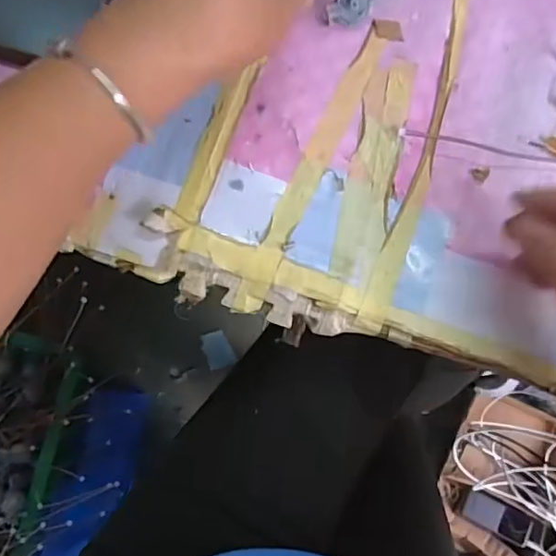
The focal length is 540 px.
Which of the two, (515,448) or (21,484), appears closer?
(21,484)

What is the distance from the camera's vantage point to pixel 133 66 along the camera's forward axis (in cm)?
26.7

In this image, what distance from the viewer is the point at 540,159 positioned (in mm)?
360

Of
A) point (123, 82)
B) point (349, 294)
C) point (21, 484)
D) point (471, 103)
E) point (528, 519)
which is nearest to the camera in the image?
point (123, 82)

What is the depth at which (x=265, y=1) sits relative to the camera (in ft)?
0.945

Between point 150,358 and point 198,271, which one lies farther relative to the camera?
point 150,358

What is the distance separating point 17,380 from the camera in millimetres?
637

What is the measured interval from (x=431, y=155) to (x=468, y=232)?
0.189ft

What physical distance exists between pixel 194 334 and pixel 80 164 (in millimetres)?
797

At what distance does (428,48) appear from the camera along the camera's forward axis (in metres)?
0.371

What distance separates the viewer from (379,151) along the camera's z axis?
35.4cm

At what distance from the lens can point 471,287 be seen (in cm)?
34.6

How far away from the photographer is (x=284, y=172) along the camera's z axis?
1.148 feet

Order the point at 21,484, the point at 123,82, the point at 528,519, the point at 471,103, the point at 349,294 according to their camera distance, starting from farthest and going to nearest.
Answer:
the point at 528,519 → the point at 21,484 → the point at 471,103 → the point at 349,294 → the point at 123,82

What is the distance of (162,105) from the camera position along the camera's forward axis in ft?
0.919

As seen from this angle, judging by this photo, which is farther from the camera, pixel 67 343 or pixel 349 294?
pixel 67 343

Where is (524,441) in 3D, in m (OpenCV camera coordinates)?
(0.458, 0.304, 0.950)

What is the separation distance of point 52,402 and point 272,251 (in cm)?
40.7

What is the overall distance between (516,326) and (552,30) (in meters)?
0.215

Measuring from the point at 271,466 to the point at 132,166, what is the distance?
25.9cm

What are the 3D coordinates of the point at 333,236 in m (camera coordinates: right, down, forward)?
(0.036, -0.026, 0.343)

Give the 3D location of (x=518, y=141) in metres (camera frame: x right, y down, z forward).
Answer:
(0.164, -0.093, 0.364)

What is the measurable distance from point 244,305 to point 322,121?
130 millimetres
